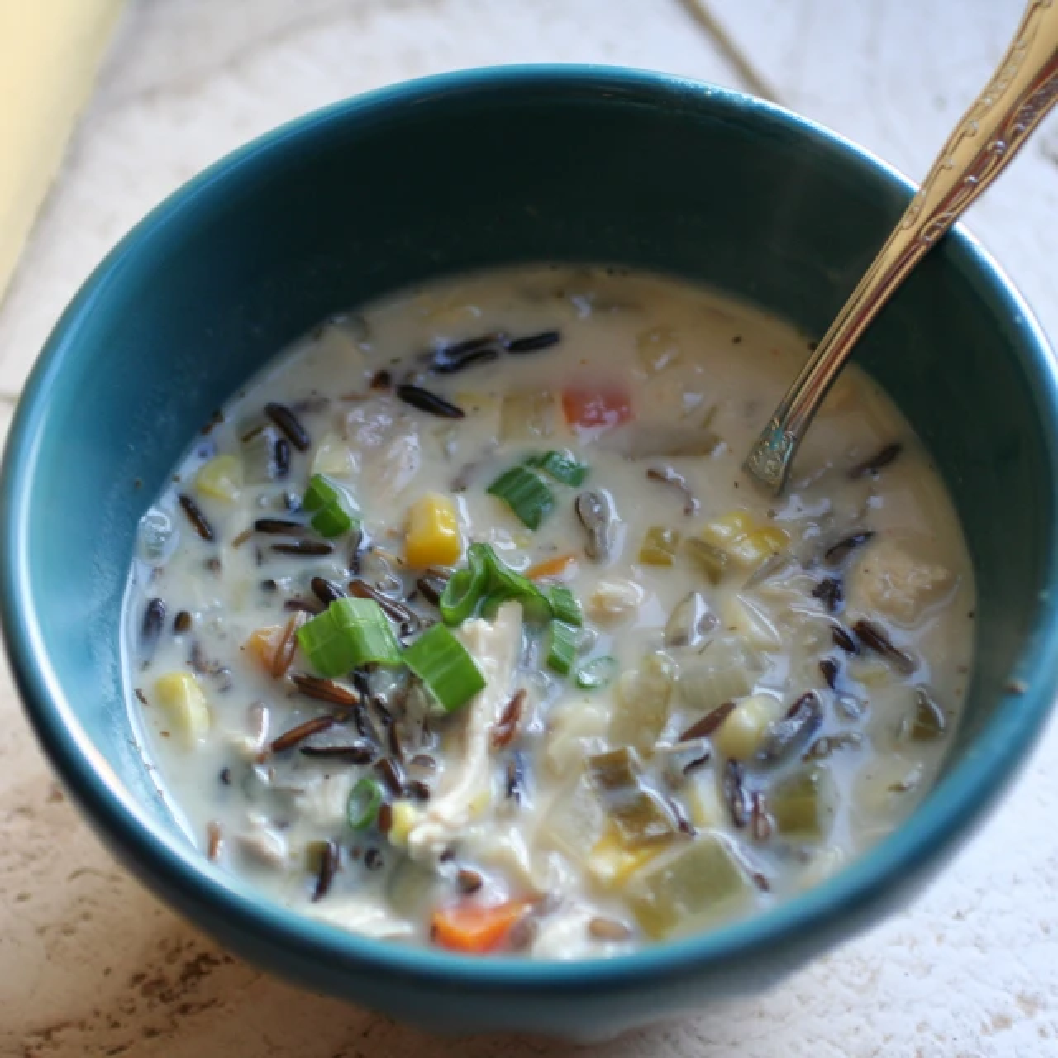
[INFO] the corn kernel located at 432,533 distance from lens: 315 mm
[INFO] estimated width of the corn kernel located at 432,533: 7 mm
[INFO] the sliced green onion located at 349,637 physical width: 13 mm
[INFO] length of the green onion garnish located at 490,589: 18 mm
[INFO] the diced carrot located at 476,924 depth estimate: 279 mm
